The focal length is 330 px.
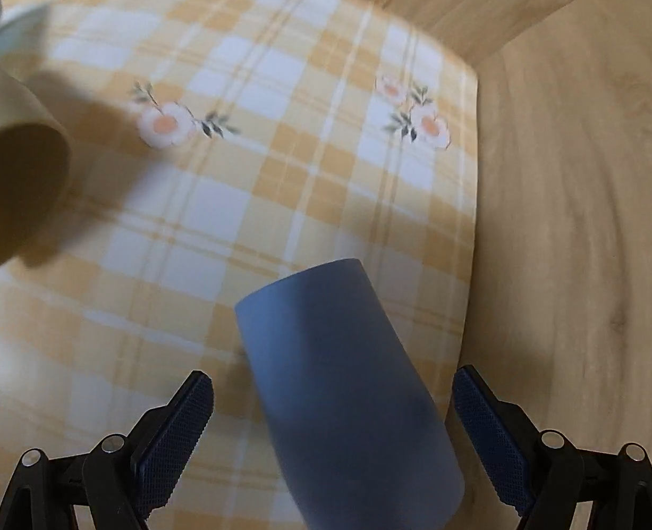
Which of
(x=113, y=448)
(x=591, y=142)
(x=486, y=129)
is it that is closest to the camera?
(x=113, y=448)

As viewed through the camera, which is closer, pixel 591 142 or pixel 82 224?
pixel 82 224

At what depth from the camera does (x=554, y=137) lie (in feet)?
0.59

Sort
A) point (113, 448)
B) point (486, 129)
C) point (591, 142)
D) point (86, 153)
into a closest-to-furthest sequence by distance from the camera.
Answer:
point (113, 448)
point (86, 153)
point (591, 142)
point (486, 129)

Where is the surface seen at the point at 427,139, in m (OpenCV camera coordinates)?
(0.067, -0.085, 0.201)

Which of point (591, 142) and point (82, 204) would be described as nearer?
point (82, 204)

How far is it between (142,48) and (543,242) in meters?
0.27

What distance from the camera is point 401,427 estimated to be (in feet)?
0.30

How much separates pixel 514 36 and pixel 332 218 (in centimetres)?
25.9

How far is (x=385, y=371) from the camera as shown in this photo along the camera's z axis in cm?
9.8

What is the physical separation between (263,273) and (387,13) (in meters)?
0.25

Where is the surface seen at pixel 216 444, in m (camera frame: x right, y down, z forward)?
(-0.047, 0.076, 0.120)

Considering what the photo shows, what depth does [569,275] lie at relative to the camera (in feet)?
0.50

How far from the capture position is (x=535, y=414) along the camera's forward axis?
141 mm

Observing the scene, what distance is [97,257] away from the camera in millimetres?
114

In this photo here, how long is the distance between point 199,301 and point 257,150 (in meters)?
0.08

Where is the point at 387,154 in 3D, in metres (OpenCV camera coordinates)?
(0.036, -0.065, 0.184)

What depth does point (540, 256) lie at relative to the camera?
0.18m

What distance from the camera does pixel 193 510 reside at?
0.11 m

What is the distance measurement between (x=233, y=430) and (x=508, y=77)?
343 millimetres

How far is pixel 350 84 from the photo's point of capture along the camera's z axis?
0.18 metres
